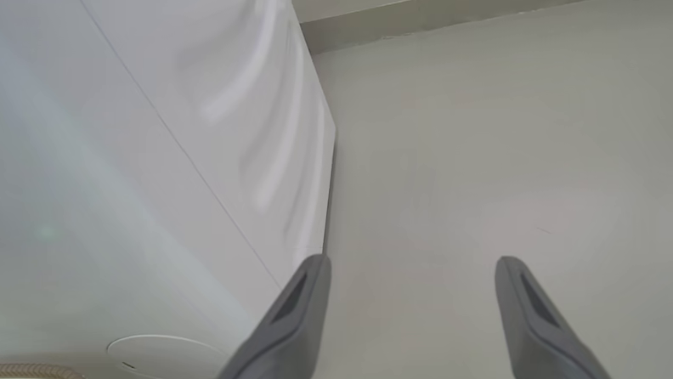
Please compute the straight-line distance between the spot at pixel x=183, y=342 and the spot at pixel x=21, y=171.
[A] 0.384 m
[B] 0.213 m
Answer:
[B] 0.213 m
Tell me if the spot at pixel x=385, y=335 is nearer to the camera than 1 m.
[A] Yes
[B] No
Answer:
[A] Yes
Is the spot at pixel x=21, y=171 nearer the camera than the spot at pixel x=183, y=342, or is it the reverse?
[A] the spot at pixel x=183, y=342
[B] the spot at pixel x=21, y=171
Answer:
[B] the spot at pixel x=21, y=171
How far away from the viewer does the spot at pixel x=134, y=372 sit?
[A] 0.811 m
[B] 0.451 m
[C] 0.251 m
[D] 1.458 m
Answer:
[B] 0.451 m
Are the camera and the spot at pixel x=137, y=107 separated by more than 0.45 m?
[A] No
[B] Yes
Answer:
[A] No
